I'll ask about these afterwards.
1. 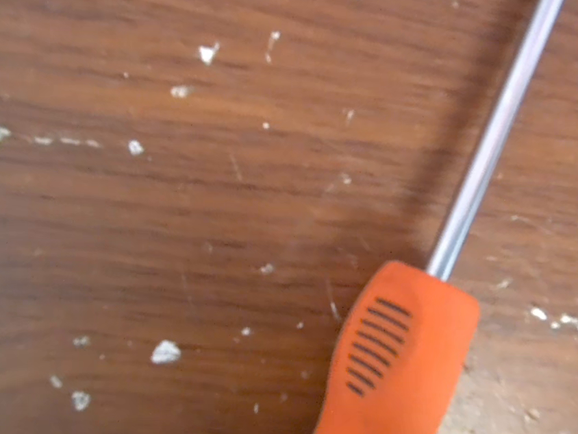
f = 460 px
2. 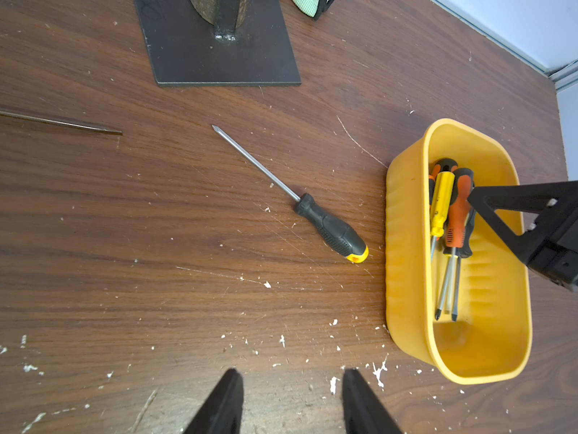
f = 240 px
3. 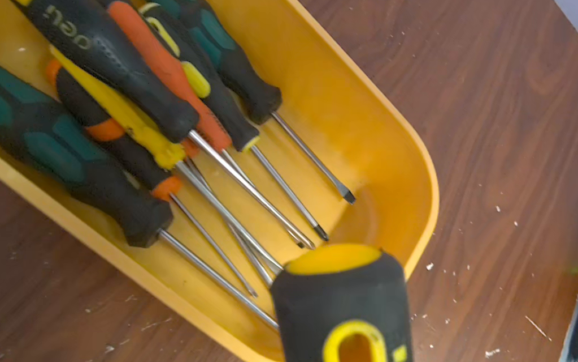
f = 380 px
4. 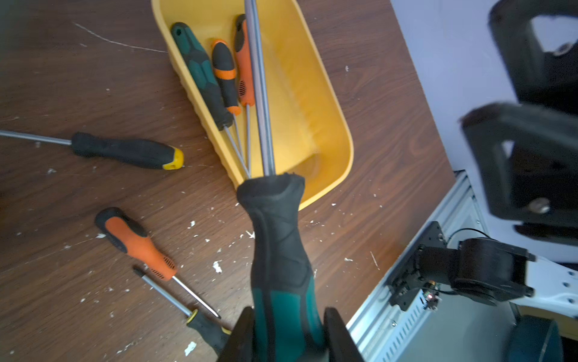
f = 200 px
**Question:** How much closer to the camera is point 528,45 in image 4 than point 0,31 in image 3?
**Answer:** 156 mm

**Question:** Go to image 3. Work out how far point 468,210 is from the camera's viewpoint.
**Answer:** 318 mm

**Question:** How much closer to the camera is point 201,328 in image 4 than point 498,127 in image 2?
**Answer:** 228 mm

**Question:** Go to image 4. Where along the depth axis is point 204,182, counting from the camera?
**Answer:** 241 mm

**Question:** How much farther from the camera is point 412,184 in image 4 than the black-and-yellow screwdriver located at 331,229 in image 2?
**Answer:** 203 mm

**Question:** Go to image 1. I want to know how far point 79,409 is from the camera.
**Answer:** 89 mm

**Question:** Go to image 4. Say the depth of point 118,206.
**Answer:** 202 mm

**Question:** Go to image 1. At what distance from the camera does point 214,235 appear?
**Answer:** 90 mm

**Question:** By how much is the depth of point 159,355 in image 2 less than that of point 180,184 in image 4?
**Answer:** 50 mm

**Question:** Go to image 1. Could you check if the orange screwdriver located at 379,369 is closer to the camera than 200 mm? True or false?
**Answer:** true

